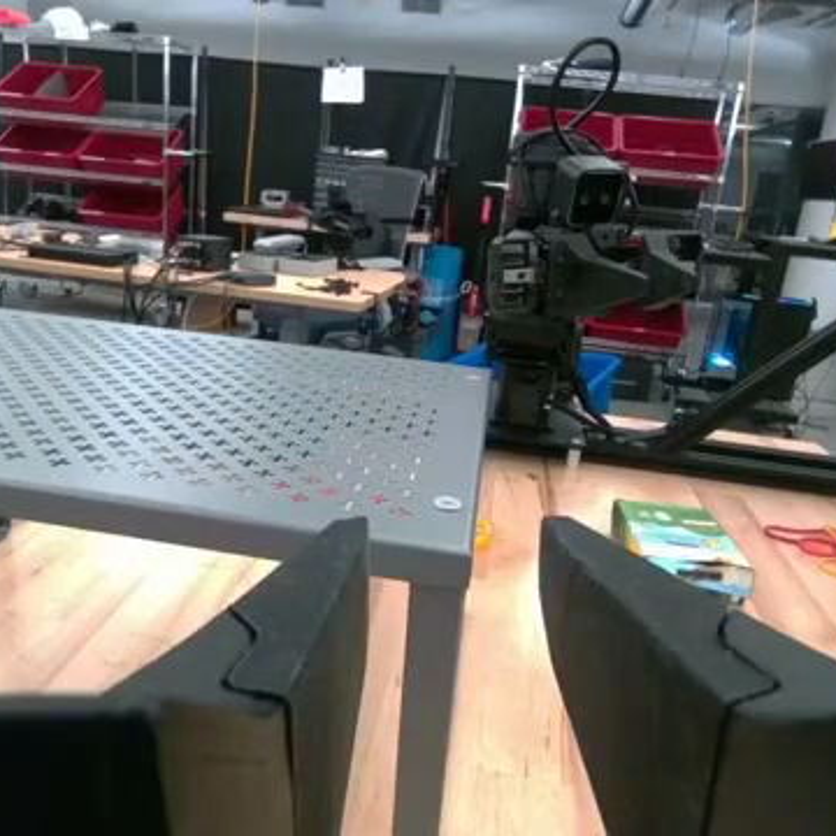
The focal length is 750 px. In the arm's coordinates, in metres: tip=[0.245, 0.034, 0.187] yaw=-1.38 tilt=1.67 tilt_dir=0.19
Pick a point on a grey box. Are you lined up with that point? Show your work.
Grey box: pixel (105, 419)
Where the gripper would land if lowered vertically: (430, 833)
Error right in the picture ≈ -0.118 m
Error up in the picture ≈ 0.181 m
Picture right, in the arm's axes = (cos(yaw), sin(yaw)) = (cos(-1.38), sin(-1.38)) = (0.190, -0.982)
Picture up, in the arm's axes = (-sin(yaw), cos(yaw)) = (0.982, 0.190)
Move = error right × picture right + error up × picture up = -0.118 × (0.190, -0.982) + 0.181 × (0.982, 0.190) = (0.155, 0.150) m
New position = tip + move = (0.245, 0.034) + (0.155, 0.150) = (0.400, 0.184) m
Length of the move = √(0.155² + 0.150²) = 0.216 m
Lined up (within 0.02 m)? 0.216 ≥ 0.02, so no
